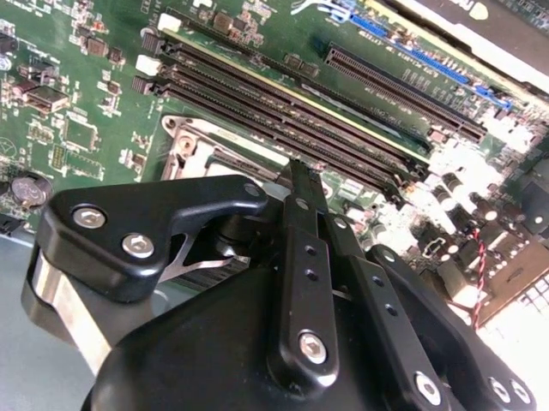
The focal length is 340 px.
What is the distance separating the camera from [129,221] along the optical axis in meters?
0.08

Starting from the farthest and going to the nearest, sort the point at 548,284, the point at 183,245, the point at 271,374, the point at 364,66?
the point at 548,284 > the point at 364,66 > the point at 183,245 > the point at 271,374

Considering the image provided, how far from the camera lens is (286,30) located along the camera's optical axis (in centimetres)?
15.7

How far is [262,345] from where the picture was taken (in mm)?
67

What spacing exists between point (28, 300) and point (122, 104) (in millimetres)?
127

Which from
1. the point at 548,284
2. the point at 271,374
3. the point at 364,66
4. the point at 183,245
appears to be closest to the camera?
the point at 271,374

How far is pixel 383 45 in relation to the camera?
15.9cm

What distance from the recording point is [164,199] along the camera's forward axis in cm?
8.8

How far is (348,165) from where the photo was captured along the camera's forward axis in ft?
0.62

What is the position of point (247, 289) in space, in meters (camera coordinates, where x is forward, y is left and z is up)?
(0.078, 0.006, -0.020)

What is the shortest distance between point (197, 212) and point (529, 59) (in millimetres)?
102

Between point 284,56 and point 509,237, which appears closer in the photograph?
point 284,56

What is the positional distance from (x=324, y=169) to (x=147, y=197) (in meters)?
0.12

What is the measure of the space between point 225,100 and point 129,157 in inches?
2.66

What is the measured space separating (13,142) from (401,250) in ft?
0.80

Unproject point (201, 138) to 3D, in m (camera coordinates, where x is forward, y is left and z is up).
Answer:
(0.181, 0.039, 0.035)

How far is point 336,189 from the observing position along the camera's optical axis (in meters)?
0.20

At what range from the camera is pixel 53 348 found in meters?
0.18

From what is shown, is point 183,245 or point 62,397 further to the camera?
point 62,397

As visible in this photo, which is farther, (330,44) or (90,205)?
(330,44)

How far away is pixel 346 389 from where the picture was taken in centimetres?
6.6

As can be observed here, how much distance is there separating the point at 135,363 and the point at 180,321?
0.01 metres

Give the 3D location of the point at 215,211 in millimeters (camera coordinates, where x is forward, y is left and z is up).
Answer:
(98, 17, -2)
